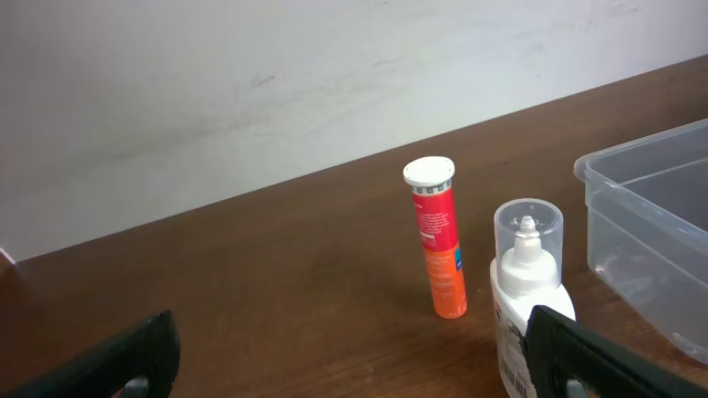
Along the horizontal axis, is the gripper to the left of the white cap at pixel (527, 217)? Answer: Yes.
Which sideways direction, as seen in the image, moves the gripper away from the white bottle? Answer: Left.
